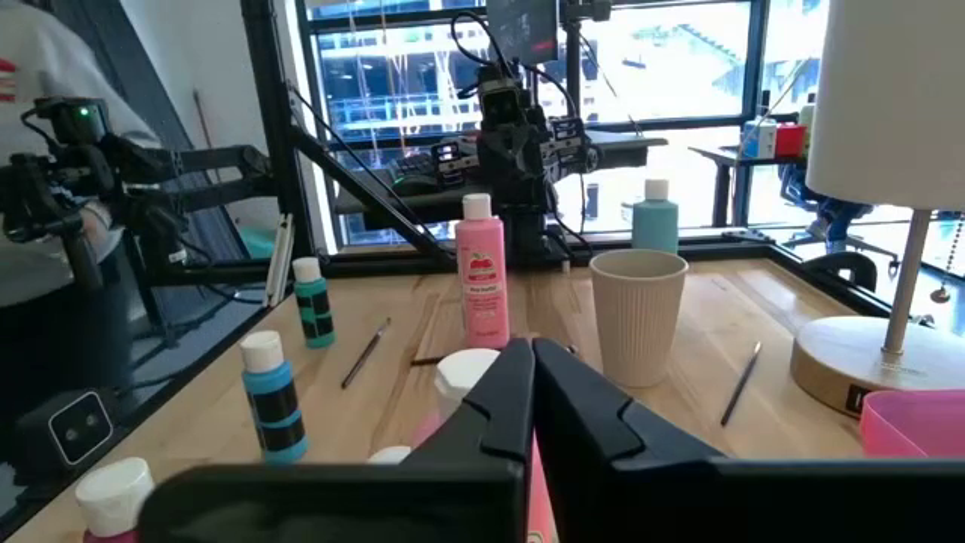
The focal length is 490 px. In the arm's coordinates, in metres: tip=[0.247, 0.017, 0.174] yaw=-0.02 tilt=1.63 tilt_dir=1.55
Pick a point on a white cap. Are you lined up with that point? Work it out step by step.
White cap: at (112, 490)
Spot straight below the gripper: below the image
Gap right in the image ≈ -0.186 m
Gap up in the image ≈ 0.076 m
Image right, in the arm's axes = (cos(yaw), sin(yaw)) = (cos(-0.02), sin(-0.02)) = (1.000, -0.020)
Image up, in the arm's axes = (-sin(yaw), cos(yaw)) = (0.020, 1.000)
Move = gap right × image right + gap up × image up = -0.186 × (1.000, -0.020) + 0.076 × (0.020, 1.000) = (-0.184, 0.080) m
Goal = tip + move = (0.247, 0.017) + (-0.184, 0.080) = (0.063, 0.097) m
Distance to move = √((-0.184)² + 0.080²) = 0.201 m
Lined up (within 0.02 m)? 0.201 ≥ 0.02, so no
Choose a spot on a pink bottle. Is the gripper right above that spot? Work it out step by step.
Pink bottle: at (480, 249)
Spot straight below the gripper: below the image
Gap right in the image ≈ -0.029 m
Gap up in the image ≈ 0.369 m
Image right, in the arm's axes = (cos(yaw), sin(yaw)) = (cos(-0.02), sin(-0.02)) = (1.000, -0.020)
Image up, in the arm's axes = (-sin(yaw), cos(yaw)) = (0.020, 1.000)
Move = gap right × image right + gap up × image up = -0.029 × (1.000, -0.020) + 0.369 × (0.020, 1.000) = (-0.022, 0.370) m
Goal = tip + move = (0.247, 0.017) + (-0.022, 0.370) = (0.225, 0.387) m
Distance to move = √((-0.022)² + 0.370²) = 0.371 m
Lined up (within 0.02 m)? 0.371 ≥ 0.02, so no
